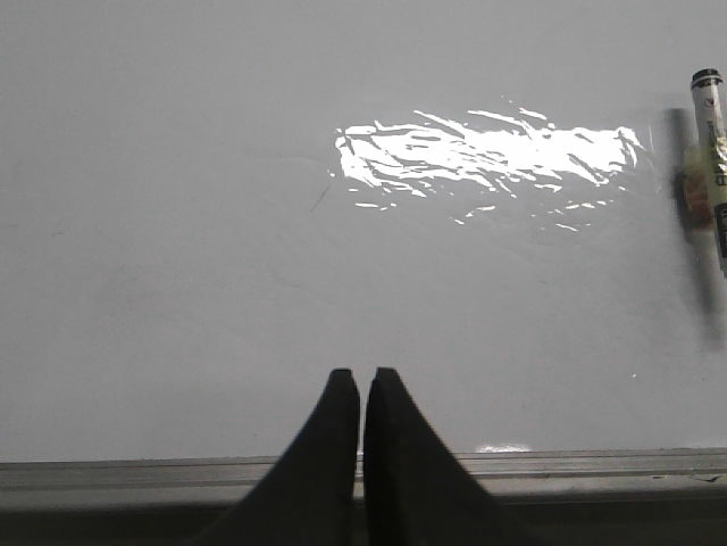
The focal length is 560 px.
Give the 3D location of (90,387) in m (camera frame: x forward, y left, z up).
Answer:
(0.239, 0.116, -0.058)

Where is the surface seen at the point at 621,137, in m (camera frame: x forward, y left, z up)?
(0.306, -0.139, 0.061)

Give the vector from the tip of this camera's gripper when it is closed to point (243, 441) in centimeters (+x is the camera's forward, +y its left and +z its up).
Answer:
(12.2, 5.1, -4.8)

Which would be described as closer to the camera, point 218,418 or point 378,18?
point 218,418

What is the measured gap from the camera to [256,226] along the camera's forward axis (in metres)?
0.270

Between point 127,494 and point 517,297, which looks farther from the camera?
point 517,297

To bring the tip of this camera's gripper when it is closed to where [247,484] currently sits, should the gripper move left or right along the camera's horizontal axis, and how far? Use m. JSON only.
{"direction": "left", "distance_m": 0.048}

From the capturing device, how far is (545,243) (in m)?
0.282

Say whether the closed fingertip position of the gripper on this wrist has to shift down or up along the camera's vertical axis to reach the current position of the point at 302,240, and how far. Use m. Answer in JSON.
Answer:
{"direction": "up", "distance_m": 0.038}

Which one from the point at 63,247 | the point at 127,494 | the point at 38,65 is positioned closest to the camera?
the point at 127,494

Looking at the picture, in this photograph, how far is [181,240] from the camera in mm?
264

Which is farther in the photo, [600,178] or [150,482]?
[600,178]

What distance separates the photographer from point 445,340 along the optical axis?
26.1 cm

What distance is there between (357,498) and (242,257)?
0.183 m

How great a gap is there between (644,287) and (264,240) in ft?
0.617

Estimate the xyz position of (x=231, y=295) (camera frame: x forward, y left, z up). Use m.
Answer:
(0.258, 0.061, -0.021)

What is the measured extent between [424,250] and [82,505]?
0.180m

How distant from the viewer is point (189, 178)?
275 millimetres

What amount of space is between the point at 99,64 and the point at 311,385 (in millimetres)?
196

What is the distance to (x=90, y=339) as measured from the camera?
24.6 cm

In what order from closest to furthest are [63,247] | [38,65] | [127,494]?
[127,494] → [63,247] → [38,65]

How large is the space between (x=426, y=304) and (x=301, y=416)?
3.02 inches

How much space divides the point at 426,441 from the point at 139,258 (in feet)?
0.688

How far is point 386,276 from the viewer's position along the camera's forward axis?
0.880 ft

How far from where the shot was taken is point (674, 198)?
297 mm

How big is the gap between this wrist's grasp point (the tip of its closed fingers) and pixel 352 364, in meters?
0.138

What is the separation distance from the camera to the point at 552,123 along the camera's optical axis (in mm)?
305
